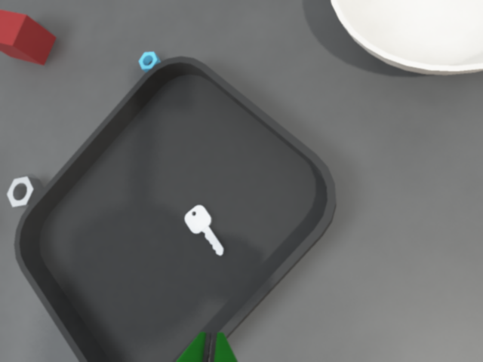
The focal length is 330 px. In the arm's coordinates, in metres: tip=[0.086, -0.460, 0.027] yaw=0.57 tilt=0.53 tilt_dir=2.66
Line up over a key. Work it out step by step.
Key: pixel (203, 225)
Where the gripper would land: (265, 300)
Gap right in the image ~ -0.046 m
Gap up in the image ~ 0.052 m
Image right, in the arm's axes = (cos(yaw), sin(yaw)) = (cos(0.57), sin(0.57)) = (0.842, 0.540)
Image up, in the arm's axes = (-sin(yaw), cos(yaw)) = (-0.540, 0.842)
Move = gap right * image right + gap up * image up = -0.046 * (0.842, 0.540) + 0.052 * (-0.540, 0.842) = (-0.067, 0.019) m
New position = tip + move = (0.086, -0.460) + (-0.067, 0.019) = (0.019, -0.441) m
Length of the move = sqrt((-0.067)**2 + 0.019**2) = 0.070 m
Lined up already (within 0.02 m)? 0.070 >= 0.02, so no
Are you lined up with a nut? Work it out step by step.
Nut: pixel (148, 59)
Where the gripper would land: (265, 300)
Gap right in the image ~ -0.106 m
Gap up in the image ~ 0.203 m
Image right, in the arm's axes = (cos(yaw), sin(yaw)) = (cos(0.57), sin(0.57)) = (0.842, 0.540)
Image up, in the arm's axes = (-sin(yaw), cos(yaw)) = (-0.540, 0.842)
Move = gap right * image right + gap up * image up = -0.106 * (0.842, 0.540) + 0.203 * (-0.540, 0.842) = (-0.199, 0.114) m
New position = tip + move = (0.086, -0.460) + (-0.199, 0.114) = (-0.113, -0.346) m
Length of the move = sqrt((-0.199)**2 + 0.114**2) = 0.229 m
Lined up (within 0.02 m)? 0.229 >= 0.02, so no
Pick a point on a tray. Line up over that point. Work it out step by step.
Tray: pixel (137, 233)
Where the gripper would land: (265, 300)
Gap right in the image ~ -0.105 m
Gap up in the image ~ 0.047 m
Image right, in the arm's axes = (cos(yaw), sin(yaw)) = (cos(0.57), sin(0.57)) = (0.842, 0.540)
Image up, in the arm's axes = (-sin(yaw), cos(yaw)) = (-0.540, 0.842)
Move = gap right * image right + gap up * image up = -0.105 * (0.842, 0.540) + 0.047 * (-0.540, 0.842) = (-0.114, -0.017) m
New position = tip + move = (0.086, -0.460) + (-0.114, -0.017) = (-0.028, -0.477) m
Length of the move = sqrt((-0.114)**2 + (-0.017)**2) = 0.115 m
Lined up already (within 0.02 m)? 0.115 >= 0.02, so no
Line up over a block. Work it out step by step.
Block: pixel (24, 38)
Where the gripper would land: (265, 300)
Gap right in the image ~ -0.225 m
Gap up in the image ~ 0.229 m
Image right, in the arm's axes = (cos(yaw), sin(yaw)) = (cos(0.57), sin(0.57)) = (0.842, 0.540)
Image up, in the arm's axes = (-sin(yaw), cos(yaw)) = (-0.540, 0.842)
Move = gap right * image right + gap up * image up = -0.225 * (0.842, 0.540) + 0.229 * (-0.540, 0.842) = (-0.313, 0.071) m
New position = tip + move = (0.086, -0.460) + (-0.313, 0.071) = (-0.227, -0.389) m
Length of the move = sqrt((-0.313)**2 + 0.071**2) = 0.321 m
Lined up already (within 0.02 m)? 0.321 >= 0.02, so no
